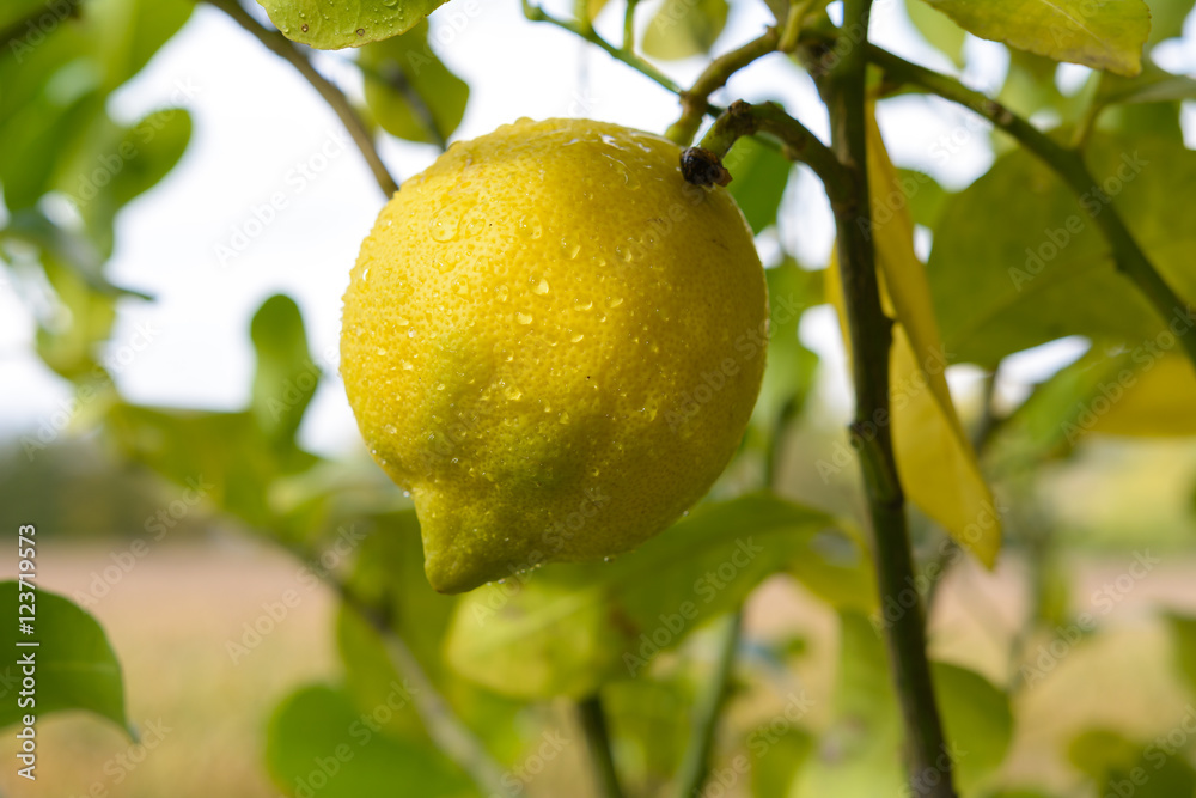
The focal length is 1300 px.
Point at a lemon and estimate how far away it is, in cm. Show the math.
Pixel: (553, 346)
Endpoints: (463, 590), (628, 131)
Span in pixels = √((628 − 463)² + (590 − 131)²) = 488 px
Physical span ≈ 7.9 cm
Depth = focal length × physical span ÷ span in pixels = 1300 × 7.9 ÷ 488 = 21.0 cm
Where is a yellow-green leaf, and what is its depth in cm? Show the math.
Pixel: (923, 376)
Endpoints: (870, 117), (984, 562)
Span in pixels = √((984 − 870)² + (562 − 117)²) = 459 px
Physical span ≈ 8.9 cm
Depth = focal length × physical span ÷ span in pixels = 1300 × 8.9 ÷ 459 = 25.2 cm
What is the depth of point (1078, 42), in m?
0.205
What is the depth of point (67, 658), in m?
0.240
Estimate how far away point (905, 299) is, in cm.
23.7
